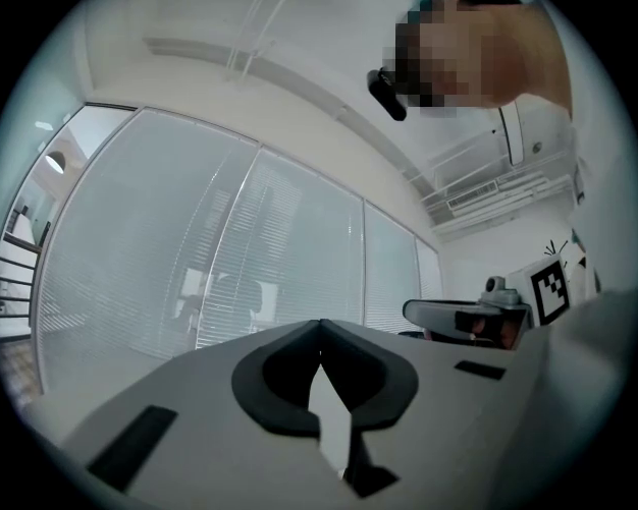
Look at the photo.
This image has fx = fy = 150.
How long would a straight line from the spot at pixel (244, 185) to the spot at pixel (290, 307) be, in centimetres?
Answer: 82 centimetres.
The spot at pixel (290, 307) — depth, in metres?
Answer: 0.88 metres.
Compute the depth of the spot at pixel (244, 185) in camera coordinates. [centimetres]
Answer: 88 centimetres.
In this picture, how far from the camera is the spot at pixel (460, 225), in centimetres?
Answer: 246 centimetres.
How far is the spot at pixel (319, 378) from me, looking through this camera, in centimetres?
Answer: 76 centimetres.
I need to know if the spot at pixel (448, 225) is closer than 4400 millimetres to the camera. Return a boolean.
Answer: True
